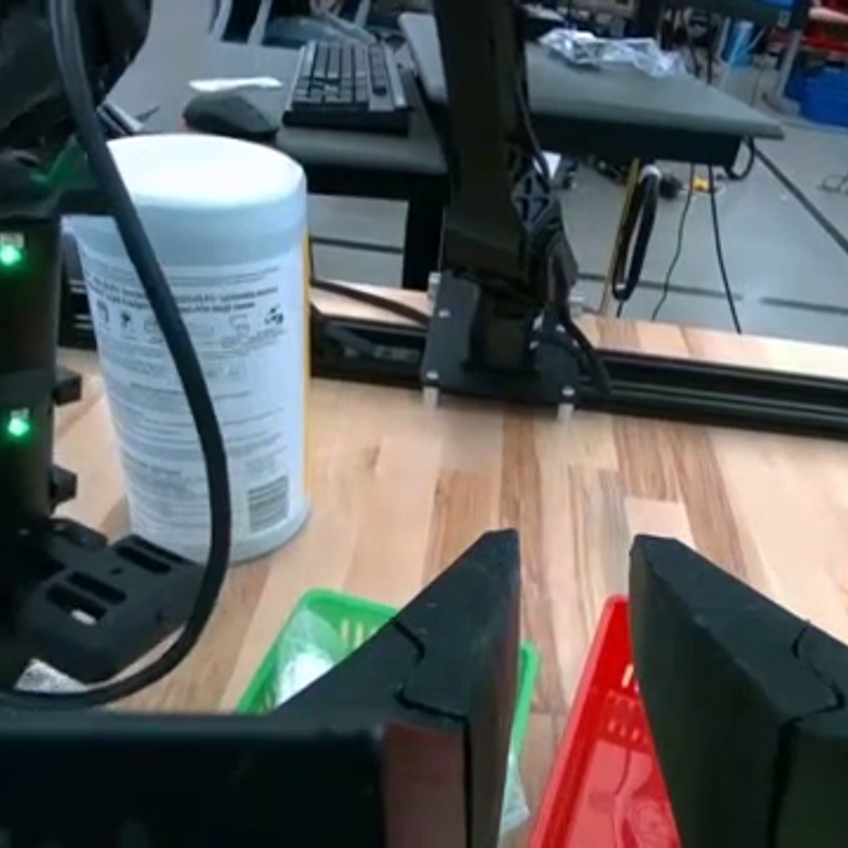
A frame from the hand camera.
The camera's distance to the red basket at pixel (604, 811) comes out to three hundred forty-eight millimetres.
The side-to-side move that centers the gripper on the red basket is thirty-six millimetres to the right.
